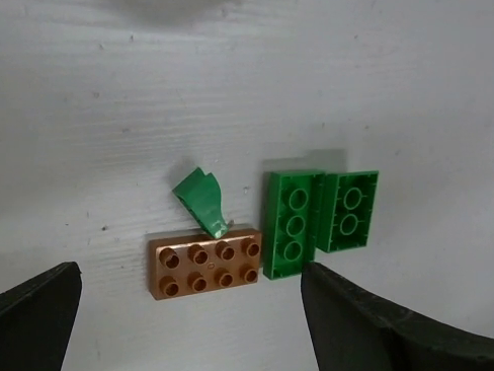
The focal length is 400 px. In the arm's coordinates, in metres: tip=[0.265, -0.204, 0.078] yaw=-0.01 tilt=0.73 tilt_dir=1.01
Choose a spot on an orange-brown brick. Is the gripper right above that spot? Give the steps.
Orange-brown brick: at (187, 265)
Where the gripper would land: (141, 228)
Offset right in the picture ~ 0.022 m
Offset up in the picture ~ -0.021 m
Picture right, in the arm's axes = (cos(yaw), sin(yaw)) = (cos(-0.01), sin(-0.01)) = (1.000, -0.010)
Picture up, in the arm's axes = (-sin(yaw), cos(yaw)) = (0.010, 1.000)
Move = offset right * picture right + offset up * picture up = 0.022 * (1.000, -0.010) + (-0.021) * (0.010, 1.000) = (0.022, -0.021) m
New position = tip + move = (0.265, -0.204) + (0.022, -0.021) = (0.287, -0.225) m
Length of the move = sqrt(0.022**2 + (-0.021)**2) = 0.030 m
Lined up (within 0.02 m)? 0.030 >= 0.02, so no
